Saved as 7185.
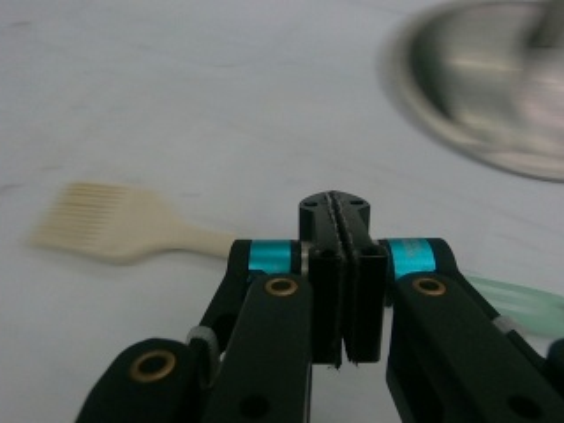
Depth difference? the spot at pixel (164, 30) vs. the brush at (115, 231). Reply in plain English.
The depth gap between the brush at (115, 231) and the farther spot at pixel (164, 30) is 8.4 centimeters.
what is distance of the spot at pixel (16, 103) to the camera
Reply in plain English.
The distance from the camera to the spot at pixel (16, 103) is 20.4 centimeters.
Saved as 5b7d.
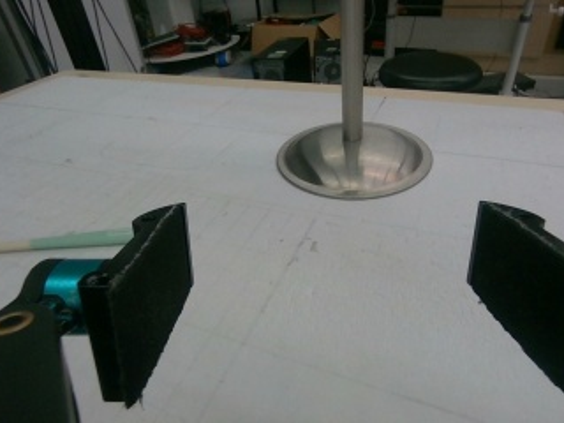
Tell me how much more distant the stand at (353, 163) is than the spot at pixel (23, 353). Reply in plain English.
The depth of the stand at (353, 163) minus the depth of the spot at pixel (23, 353) comes out to 30.1 centimeters.
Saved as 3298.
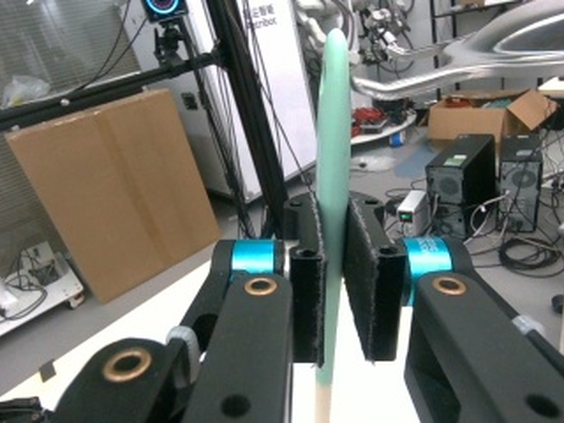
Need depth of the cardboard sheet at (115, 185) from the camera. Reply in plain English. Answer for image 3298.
The z-distance from the camera to the cardboard sheet at (115, 185) is 186.1 centimeters.
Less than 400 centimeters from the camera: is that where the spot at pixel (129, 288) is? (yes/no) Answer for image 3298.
yes
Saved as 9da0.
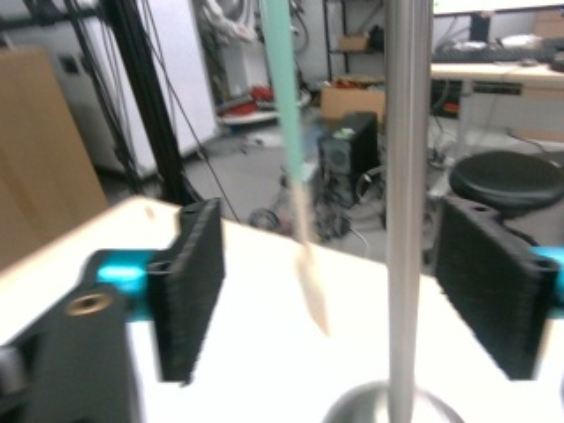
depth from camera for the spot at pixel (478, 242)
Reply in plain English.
The spot at pixel (478, 242) is at a depth of 8.3 centimeters.
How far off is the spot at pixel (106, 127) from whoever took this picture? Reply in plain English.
Relative to the camera, the spot at pixel (106, 127) sits at a depth of 220.6 centimeters.
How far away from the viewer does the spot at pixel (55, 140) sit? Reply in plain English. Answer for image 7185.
The depth of the spot at pixel (55, 140) is 18.7 centimeters.
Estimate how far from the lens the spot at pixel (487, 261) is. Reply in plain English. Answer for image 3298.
Seen from the camera, the spot at pixel (487, 261) lies at a depth of 157.4 centimeters.
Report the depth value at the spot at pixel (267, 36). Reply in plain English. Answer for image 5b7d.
The camera depth at the spot at pixel (267, 36) is 270.7 centimeters.
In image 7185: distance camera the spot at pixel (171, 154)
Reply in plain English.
Looking through the camera, the spot at pixel (171, 154) is about 17.7 centimeters away.
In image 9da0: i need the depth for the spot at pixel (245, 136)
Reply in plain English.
From where the picture was taken, the spot at pixel (245, 136) is about 303.4 centimeters away.
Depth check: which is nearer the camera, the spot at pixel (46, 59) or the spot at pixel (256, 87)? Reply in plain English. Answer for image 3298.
Of the spot at pixel (256, 87) and the spot at pixel (46, 59), the one nearer the lens is the spot at pixel (256, 87).
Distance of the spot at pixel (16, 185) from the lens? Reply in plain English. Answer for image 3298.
From where the picture was taken, the spot at pixel (16, 185) is about 211.4 centimeters away.
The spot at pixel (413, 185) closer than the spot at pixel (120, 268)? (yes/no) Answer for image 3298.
no
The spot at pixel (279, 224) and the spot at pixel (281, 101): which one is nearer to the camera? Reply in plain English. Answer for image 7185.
Of the spot at pixel (281, 101) and the spot at pixel (279, 224), the one nearer the lens is the spot at pixel (279, 224).
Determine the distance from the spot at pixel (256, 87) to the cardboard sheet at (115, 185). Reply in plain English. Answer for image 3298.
In the real scene, the spot at pixel (256, 87) and the cardboard sheet at (115, 185) are separated by 88.5 centimeters, point to point.
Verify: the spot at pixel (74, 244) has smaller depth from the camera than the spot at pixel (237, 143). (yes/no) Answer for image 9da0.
yes
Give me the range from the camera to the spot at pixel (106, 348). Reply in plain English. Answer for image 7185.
Measured from the camera, the spot at pixel (106, 348) is 12.8 centimeters away.
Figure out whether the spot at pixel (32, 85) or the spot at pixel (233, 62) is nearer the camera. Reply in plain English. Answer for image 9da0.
Of the spot at pixel (32, 85) and the spot at pixel (233, 62), the one nearer the lens is the spot at pixel (32, 85).
